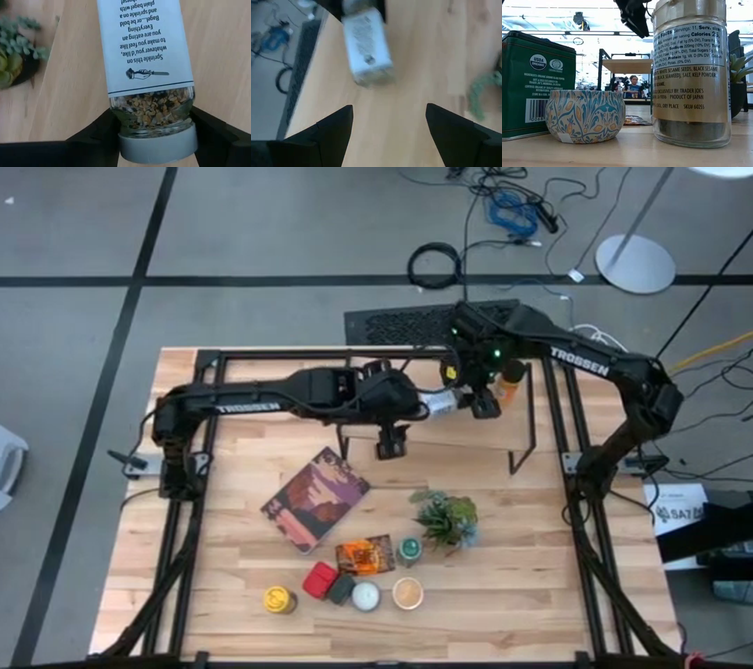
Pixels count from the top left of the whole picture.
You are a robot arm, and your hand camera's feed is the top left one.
> Do you know how far the fingertips are from the seasoning jar near (146, 60)? (Unit: centimetres)
Approximately 4.7 cm.
